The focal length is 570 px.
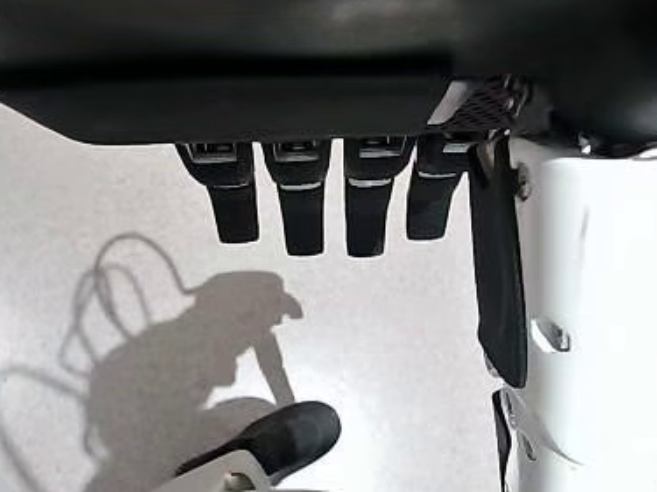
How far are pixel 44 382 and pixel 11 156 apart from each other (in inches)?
9.58

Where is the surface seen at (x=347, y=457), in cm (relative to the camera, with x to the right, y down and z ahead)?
(2.1, 22.7, 59.0)

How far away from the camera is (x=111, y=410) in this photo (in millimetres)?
573

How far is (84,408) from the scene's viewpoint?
1.871 ft

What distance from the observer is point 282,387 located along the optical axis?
598 millimetres

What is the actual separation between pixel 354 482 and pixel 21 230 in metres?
0.440

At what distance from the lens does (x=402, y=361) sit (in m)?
0.622

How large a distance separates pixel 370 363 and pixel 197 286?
0.678ft

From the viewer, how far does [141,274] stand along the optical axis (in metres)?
0.607

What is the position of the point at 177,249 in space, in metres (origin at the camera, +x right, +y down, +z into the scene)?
(-0.163, 0.005, 0.618)

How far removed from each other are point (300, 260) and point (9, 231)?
306mm

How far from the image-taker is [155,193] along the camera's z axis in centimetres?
62.9

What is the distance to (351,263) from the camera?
0.640m

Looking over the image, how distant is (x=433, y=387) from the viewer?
2.035 feet

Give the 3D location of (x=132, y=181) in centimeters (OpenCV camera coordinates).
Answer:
(-21.4, -6.9, 62.9)

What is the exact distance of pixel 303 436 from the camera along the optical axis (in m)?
0.541

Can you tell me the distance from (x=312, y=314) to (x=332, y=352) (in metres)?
0.047

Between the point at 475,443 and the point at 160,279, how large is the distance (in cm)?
38.9
